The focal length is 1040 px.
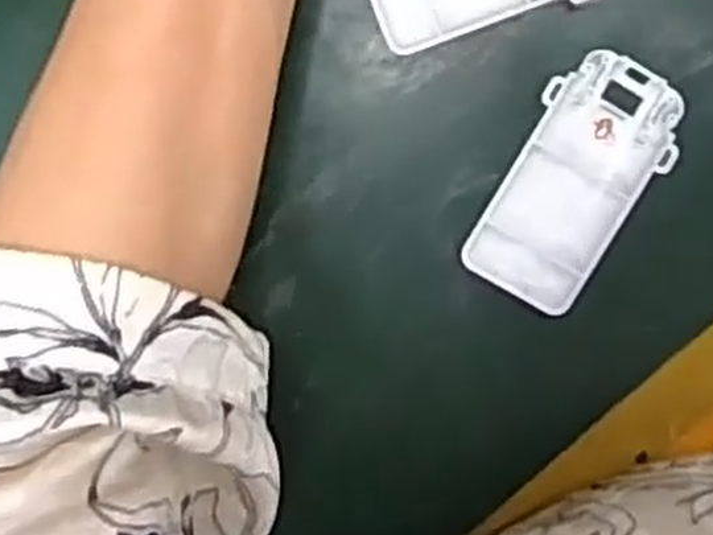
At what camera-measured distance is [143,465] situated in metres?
0.334

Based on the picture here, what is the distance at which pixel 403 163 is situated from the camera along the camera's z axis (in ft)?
1.301

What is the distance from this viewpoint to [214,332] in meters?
0.338

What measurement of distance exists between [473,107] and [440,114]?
0.013m

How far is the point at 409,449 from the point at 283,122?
13.9 cm

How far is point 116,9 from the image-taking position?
31.3 centimetres

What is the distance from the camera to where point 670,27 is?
371 millimetres

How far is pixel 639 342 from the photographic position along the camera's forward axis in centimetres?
40.7

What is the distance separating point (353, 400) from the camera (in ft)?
1.379

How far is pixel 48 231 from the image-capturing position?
315 mm

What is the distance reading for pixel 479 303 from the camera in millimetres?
412

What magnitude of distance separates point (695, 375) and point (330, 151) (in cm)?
16.7

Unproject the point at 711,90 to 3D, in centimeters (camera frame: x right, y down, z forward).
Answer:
(13.4, -6.7, 37.3)

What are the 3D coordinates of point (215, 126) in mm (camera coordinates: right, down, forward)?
(-40, -43, 325)

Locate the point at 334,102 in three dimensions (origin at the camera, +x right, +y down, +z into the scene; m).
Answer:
(-0.006, -0.061, 0.389)

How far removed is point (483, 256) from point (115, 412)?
140 mm
